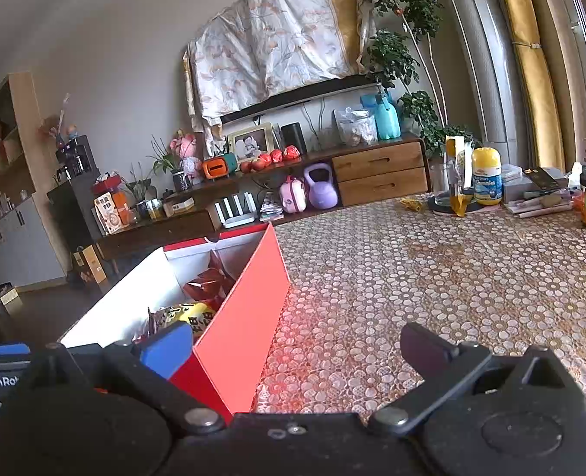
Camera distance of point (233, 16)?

about 1.68 meters

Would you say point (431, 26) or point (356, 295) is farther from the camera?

point (431, 26)

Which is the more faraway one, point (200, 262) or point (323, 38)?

point (323, 38)

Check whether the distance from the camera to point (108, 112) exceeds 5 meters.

no

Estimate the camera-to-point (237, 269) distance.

about 0.50 meters

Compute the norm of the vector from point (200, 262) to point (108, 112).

about 2.39 meters

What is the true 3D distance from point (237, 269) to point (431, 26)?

about 1.67 meters

